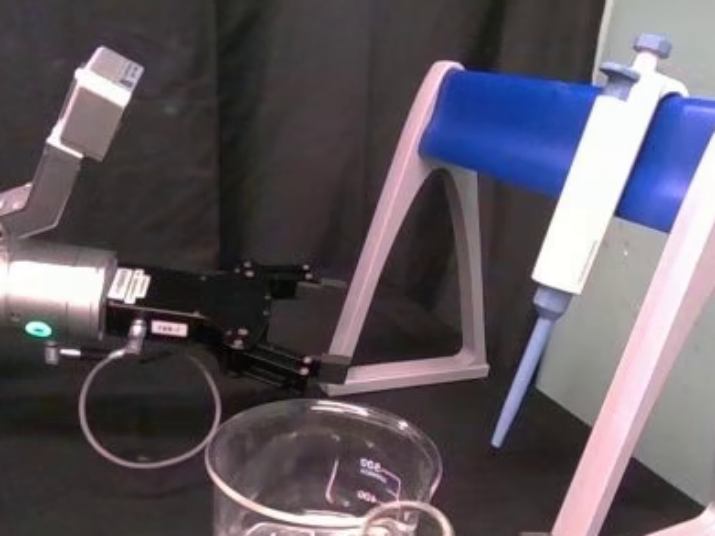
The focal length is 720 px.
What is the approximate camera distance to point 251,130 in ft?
2.944

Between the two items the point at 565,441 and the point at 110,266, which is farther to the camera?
the point at 565,441

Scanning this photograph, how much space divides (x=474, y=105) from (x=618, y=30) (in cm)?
53.7

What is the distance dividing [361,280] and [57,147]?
0.283m

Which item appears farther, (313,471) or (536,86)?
(536,86)

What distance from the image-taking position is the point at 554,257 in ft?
1.255

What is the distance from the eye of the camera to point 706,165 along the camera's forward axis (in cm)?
33.7

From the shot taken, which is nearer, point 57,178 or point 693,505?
point 57,178

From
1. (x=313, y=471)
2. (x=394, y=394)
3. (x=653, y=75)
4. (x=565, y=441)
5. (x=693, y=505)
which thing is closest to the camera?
(x=313, y=471)

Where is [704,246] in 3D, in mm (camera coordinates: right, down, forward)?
(163, -10, 331)

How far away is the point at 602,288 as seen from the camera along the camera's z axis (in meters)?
0.979

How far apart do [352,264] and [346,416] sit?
2.190 ft

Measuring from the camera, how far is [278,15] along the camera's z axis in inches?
33.99

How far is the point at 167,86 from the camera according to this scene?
2.736 feet

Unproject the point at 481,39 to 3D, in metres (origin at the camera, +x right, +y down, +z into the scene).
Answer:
(0.160, -0.290, 0.936)

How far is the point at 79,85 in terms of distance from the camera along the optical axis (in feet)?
1.157

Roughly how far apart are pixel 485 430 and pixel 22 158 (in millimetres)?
587

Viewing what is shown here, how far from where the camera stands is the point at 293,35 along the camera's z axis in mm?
874

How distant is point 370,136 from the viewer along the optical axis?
0.937 m

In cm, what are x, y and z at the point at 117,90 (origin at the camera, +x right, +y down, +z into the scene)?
(-11.4, -8.4, 35.8)

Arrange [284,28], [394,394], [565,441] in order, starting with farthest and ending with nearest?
[284,28]
[394,394]
[565,441]

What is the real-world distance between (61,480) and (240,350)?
149mm

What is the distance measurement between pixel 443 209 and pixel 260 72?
307mm
